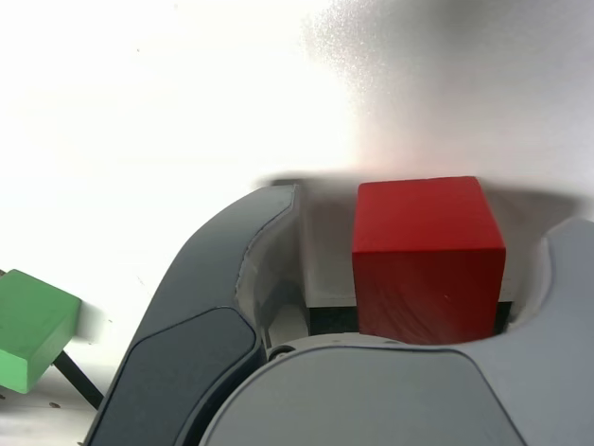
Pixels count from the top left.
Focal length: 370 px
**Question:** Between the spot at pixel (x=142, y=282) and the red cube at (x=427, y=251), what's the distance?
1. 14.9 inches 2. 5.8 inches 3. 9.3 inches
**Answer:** 2.

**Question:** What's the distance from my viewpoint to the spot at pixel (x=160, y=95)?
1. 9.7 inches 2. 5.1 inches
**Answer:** 2.

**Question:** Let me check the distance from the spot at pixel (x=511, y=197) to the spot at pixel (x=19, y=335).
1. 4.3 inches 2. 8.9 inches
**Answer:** 2.

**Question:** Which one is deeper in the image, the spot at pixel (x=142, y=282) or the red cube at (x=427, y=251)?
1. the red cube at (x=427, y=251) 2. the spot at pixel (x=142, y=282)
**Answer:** 2.

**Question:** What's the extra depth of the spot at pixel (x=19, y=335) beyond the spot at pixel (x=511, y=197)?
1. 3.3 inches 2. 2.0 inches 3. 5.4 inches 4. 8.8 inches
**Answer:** 2.

